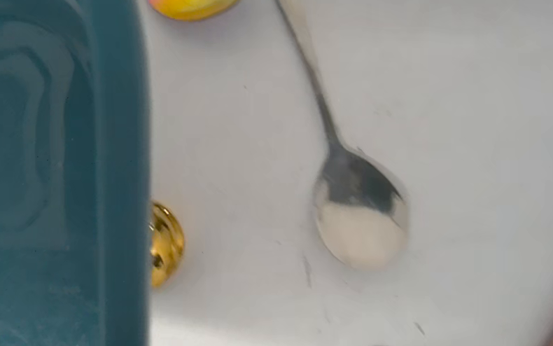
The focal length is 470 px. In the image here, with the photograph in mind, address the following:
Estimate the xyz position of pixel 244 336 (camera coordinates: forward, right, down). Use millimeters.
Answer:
(249, -18, 79)

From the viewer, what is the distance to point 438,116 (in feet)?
0.796

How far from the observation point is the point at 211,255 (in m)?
0.250

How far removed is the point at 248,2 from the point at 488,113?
4.55 inches

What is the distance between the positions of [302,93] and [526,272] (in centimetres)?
11.6

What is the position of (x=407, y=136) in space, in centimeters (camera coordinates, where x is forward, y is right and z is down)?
(24.4, 5.3, -1.4)

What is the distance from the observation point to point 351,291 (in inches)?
9.63

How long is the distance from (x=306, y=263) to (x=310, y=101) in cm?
7.4

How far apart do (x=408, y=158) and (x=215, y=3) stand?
0.111 meters

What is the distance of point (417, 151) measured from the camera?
0.797 ft

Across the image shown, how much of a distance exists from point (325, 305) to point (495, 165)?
0.090 m

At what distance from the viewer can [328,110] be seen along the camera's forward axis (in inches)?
9.70

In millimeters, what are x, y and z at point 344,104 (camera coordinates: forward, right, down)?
(246, 28, -29)

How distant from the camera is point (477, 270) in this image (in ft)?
0.790

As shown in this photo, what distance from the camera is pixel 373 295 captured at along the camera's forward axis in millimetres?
244

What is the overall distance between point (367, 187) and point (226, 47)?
9.4 cm

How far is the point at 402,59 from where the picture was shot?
24.4 centimetres

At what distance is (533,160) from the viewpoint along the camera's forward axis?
0.240 meters
